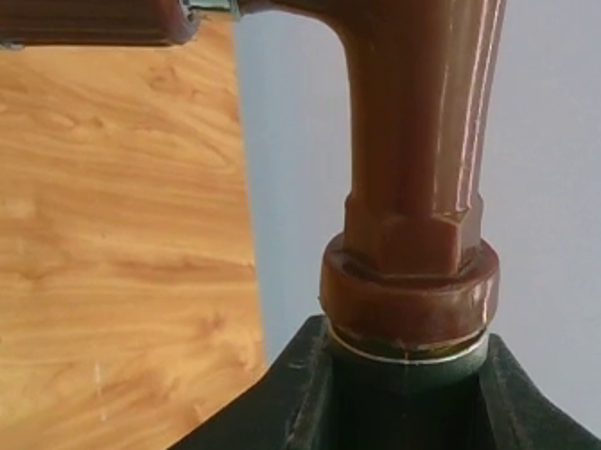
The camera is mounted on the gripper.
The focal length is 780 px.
Prompt: What depth does the camera see the surface at (225, 350) at (millimetres)? Format: JSON
Response: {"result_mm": 774}

Prompt: What depth does the camera see the surface at (384, 395) at (millimetres)? Format: JSON
Response: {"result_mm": 113}

Prompt: What depth does the camera see the surface at (424, 372) at (millimetres)? Format: JSON
Response: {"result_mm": 110}

Prompt: What depth does the camera see the surface at (526, 79) at (millimetres)? Format: JSON
Response: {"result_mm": 848}

Prompt: What depth does the camera see the surface at (341, 372) at (millimetres)? Format: JSON
Response: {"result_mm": 117}

